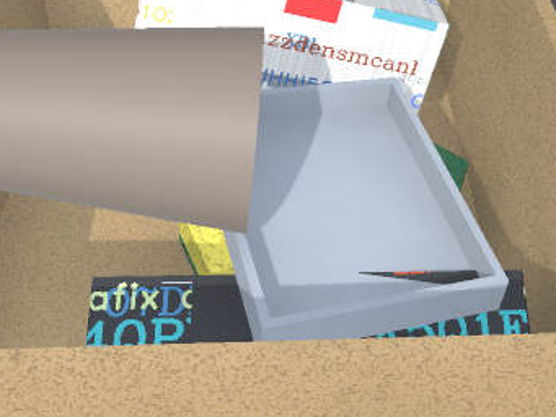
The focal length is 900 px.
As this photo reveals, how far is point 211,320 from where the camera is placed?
0.380 meters

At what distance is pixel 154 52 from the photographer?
1.146ft

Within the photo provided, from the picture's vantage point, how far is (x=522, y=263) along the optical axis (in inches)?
18.02

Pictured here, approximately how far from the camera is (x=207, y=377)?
280 millimetres

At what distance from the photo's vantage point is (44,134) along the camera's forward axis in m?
0.345

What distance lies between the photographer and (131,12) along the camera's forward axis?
644 millimetres
